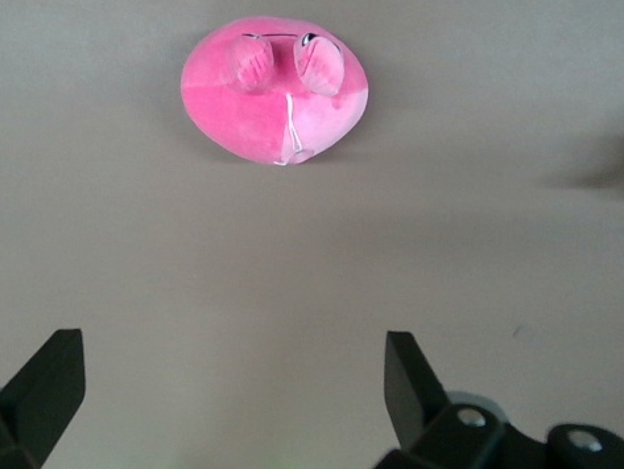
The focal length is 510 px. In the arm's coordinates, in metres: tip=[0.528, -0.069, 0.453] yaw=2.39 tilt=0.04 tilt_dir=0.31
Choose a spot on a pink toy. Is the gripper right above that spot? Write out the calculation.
Pink toy: pixel (272, 86)
Going straight down, the gripper lands at: (265, 174)
Gap right in the picture ≈ 0.012 m
Gap up in the picture ≈ 0.099 m
Picture right, in the arm's axes = (cos(yaw), sin(yaw)) = (cos(2.39), sin(2.39)) = (-0.731, 0.683)
Picture up, in the arm's axes = (-sin(yaw), cos(yaw)) = (-0.683, -0.731)
Move = gap right * picture right + gap up * picture up = 0.012 * (-0.731, 0.683) + 0.099 * (-0.683, -0.731) = (-0.076, -0.064) m
Goal = tip + move = (0.528, -0.069) + (-0.076, -0.064) = (0.452, -0.133) m
Length of the move = sqrt((-0.076)^2 + (-0.064)^2) = 0.099 m
Lined up (within 0.02 m)? 0.099 >= 0.02, so no
